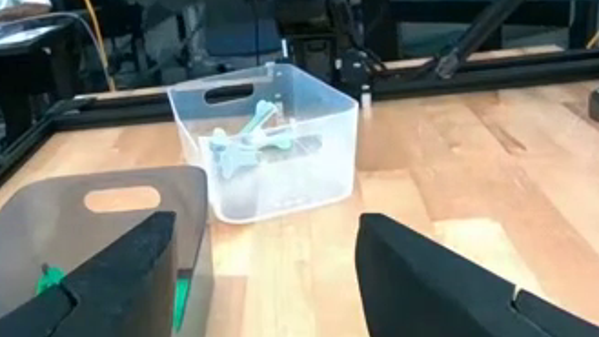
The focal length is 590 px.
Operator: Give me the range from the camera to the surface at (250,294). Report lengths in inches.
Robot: 16.4 in
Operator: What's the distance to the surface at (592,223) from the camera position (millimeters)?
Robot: 471 mm
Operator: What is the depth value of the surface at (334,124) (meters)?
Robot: 0.506 m
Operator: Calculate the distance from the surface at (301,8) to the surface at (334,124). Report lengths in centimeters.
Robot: 24.8 cm
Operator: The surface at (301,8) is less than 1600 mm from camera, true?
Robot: yes
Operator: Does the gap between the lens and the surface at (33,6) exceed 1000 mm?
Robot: yes
